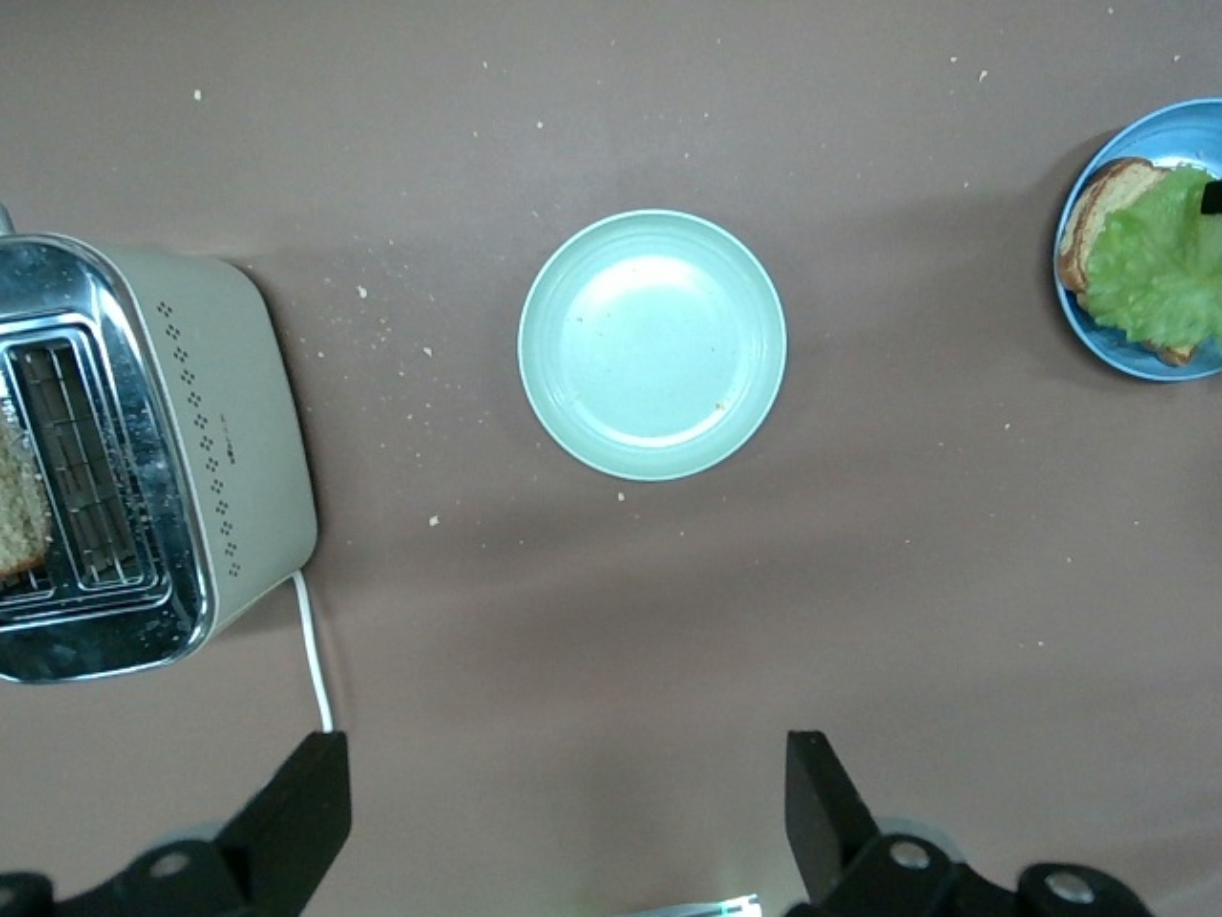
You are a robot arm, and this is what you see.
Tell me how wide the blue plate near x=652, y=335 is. ~198 mm
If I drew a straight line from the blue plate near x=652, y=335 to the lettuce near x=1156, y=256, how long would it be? ~352 mm
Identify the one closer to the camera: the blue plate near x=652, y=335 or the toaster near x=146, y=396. the toaster
